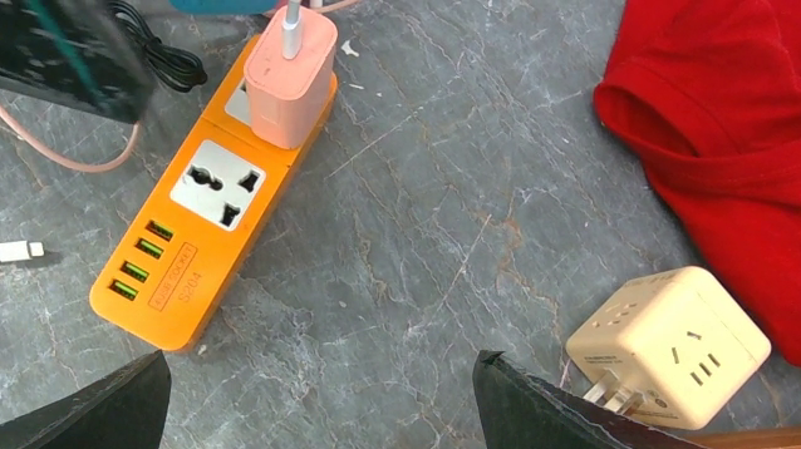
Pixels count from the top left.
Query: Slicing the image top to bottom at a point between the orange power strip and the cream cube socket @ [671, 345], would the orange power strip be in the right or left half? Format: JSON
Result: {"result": "left"}
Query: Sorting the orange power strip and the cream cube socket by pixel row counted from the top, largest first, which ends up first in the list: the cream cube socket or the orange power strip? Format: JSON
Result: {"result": "the cream cube socket"}
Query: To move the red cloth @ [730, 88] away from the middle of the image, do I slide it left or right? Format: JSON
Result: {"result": "right"}
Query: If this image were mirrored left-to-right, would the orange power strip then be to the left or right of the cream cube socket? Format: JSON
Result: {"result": "right"}
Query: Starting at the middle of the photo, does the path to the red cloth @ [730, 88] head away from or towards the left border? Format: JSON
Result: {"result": "away from"}
